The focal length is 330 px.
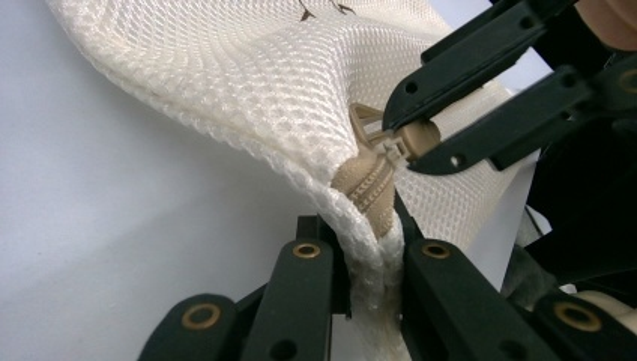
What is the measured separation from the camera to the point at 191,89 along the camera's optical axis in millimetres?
85

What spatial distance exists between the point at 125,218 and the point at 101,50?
50 mm

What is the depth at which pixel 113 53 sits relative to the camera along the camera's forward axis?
92mm

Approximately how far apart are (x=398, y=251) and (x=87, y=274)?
86 mm

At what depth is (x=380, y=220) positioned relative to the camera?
0.07m

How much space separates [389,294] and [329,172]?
0.102 ft

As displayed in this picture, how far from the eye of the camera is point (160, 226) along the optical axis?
107 millimetres

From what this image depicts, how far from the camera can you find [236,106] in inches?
3.23

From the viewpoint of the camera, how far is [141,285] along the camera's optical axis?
3.81 inches

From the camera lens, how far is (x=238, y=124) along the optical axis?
8.1cm

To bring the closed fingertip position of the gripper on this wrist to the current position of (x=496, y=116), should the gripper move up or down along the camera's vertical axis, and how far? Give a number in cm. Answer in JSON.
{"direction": "up", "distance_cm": 2.3}

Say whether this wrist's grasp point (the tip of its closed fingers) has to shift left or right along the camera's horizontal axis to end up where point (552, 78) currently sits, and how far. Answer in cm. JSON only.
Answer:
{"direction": "right", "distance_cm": 4.4}

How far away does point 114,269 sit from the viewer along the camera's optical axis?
95mm

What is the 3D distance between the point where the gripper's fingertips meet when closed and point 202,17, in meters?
0.10

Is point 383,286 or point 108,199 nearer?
point 383,286

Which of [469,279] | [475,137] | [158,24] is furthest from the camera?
[158,24]

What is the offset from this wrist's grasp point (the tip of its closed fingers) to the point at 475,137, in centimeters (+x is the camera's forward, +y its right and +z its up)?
(-3.3, 2.9, 1.8)

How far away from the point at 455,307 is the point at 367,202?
29 millimetres

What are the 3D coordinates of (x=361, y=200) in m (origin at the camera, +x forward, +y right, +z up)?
(0.074, 0.010, -0.005)

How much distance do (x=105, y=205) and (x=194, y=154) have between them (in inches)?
1.24

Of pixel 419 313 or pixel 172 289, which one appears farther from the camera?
pixel 172 289

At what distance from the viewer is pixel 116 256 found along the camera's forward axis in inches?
3.82

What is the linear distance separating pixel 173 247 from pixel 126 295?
1.9 centimetres

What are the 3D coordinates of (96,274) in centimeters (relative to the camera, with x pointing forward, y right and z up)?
(9.3, -6.3, -2.7)

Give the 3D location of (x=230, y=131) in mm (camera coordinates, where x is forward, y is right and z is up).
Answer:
(82, -22, 12)

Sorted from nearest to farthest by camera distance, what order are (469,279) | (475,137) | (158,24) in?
1. (469,279)
2. (475,137)
3. (158,24)

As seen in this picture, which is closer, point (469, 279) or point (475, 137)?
point (469, 279)
